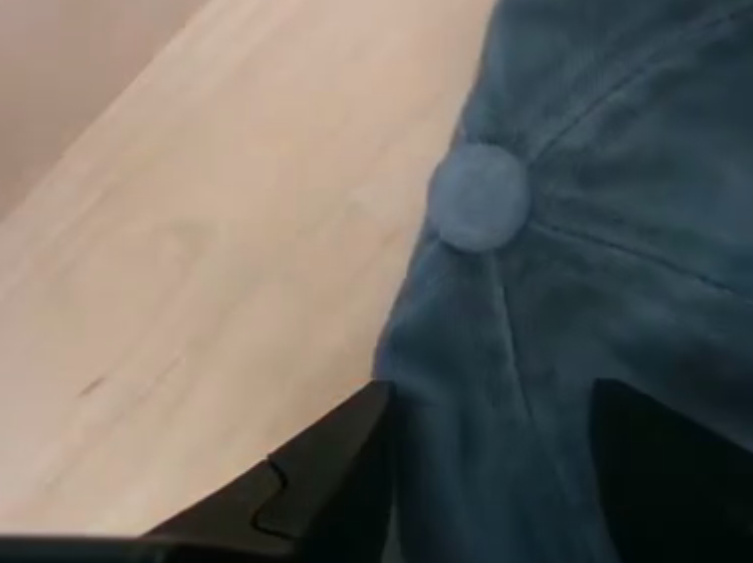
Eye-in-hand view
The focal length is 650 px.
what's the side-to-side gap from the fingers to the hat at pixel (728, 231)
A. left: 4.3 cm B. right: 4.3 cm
B
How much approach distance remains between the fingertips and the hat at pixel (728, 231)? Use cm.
0.9 cm
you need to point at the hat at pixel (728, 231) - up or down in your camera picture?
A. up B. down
A
